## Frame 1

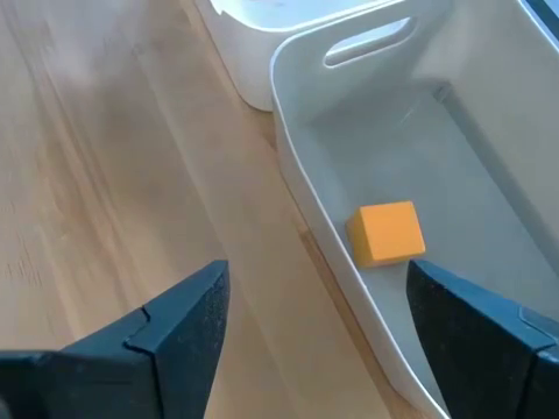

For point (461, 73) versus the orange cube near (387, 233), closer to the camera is the orange cube near (387, 233).
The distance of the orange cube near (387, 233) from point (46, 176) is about 0.20 m.
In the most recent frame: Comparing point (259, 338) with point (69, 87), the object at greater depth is point (69, 87).
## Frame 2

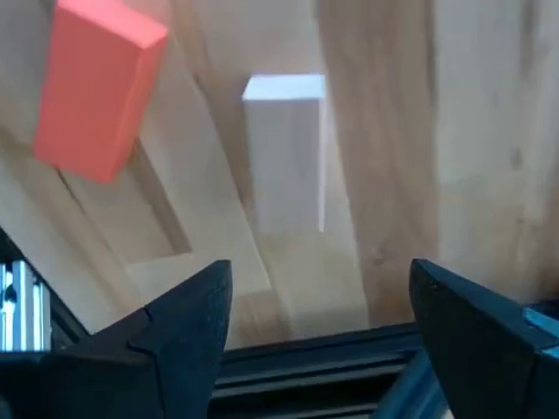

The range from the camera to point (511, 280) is 0.22 m.
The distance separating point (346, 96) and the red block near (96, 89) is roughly 0.10 m.
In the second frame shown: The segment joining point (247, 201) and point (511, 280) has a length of 0.16 m.
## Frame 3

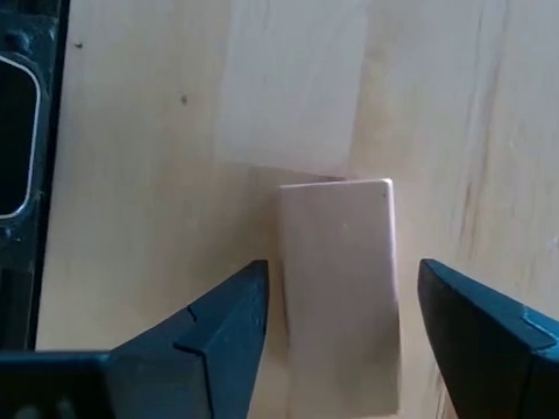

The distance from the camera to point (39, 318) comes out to 0.13 m.
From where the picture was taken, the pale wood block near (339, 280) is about 0.09 m away.
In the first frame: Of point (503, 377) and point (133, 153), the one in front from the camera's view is point (503, 377).
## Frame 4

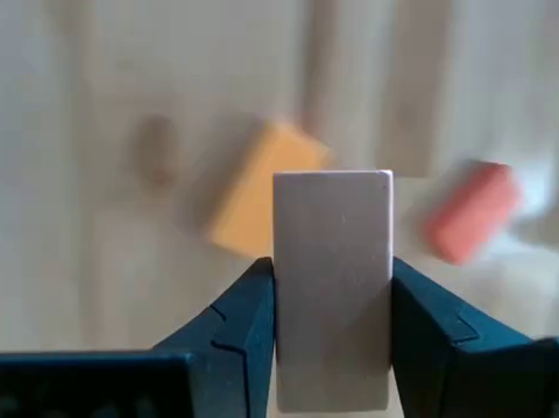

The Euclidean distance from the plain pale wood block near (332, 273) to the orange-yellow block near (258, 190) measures 0.09 m.
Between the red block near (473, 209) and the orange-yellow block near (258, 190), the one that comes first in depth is the orange-yellow block.
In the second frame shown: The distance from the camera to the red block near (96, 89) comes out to 0.13 m.
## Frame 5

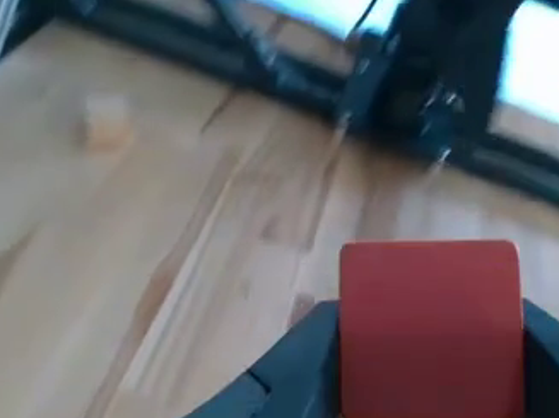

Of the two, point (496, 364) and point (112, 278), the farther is point (112, 278).
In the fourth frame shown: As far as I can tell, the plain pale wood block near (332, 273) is 0.09 m from the camera.
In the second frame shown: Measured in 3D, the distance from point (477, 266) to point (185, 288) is 0.19 m.
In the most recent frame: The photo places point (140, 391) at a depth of 0.36 m.
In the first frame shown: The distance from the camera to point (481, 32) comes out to 0.21 m.
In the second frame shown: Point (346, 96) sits 0.16 m from the camera.
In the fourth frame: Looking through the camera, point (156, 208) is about 0.17 m away.
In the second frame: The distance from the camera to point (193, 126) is 0.17 m.
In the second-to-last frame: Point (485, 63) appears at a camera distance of 0.21 m.
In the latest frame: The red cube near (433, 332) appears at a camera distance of 0.09 m.
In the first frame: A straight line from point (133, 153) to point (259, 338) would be 0.14 m long.
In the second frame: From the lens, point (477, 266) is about 0.21 m away.
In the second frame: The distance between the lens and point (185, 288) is 0.08 m.
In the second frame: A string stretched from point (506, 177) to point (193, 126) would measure 0.15 m.
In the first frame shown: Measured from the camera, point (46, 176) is 0.23 m away.
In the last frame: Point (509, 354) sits 0.08 m from the camera.
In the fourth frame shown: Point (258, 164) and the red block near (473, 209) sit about 0.13 m from each other.
